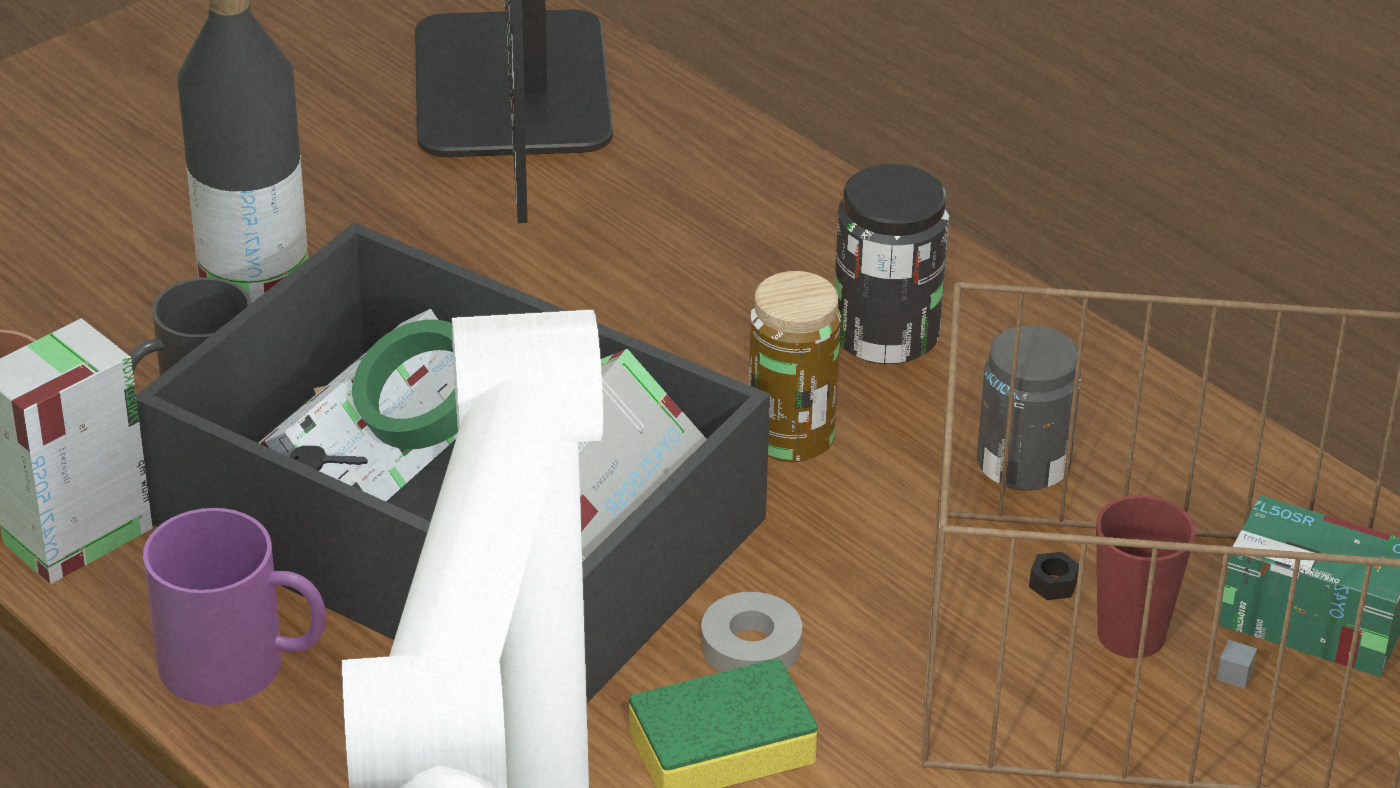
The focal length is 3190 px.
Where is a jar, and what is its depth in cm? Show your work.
Location: (891, 263)
Endpoints: (883, 363), (896, 164)
Size in pixels = √((896 − 883)² + (363 − 164)²) = 199 px
Real size ≈ 15.9 cm
Depth = focal length × real size / size in pixels = 3190 × 15.9 / 199 = 254.9 cm
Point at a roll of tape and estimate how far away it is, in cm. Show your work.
Location: (750, 617)
Endpoints: (701, 632), (801, 632)
Size in pixels = 801 − 701 = 100 px
Real size ≈ 7.1 cm
Depth = focal length × real size / size in pixels = 3190 × 7.1 / 100 = 226.5 cm
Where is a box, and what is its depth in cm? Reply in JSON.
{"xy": [1316, 586], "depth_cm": 224.1}
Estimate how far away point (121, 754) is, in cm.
320.1
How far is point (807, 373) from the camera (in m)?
2.38
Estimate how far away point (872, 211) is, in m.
2.45
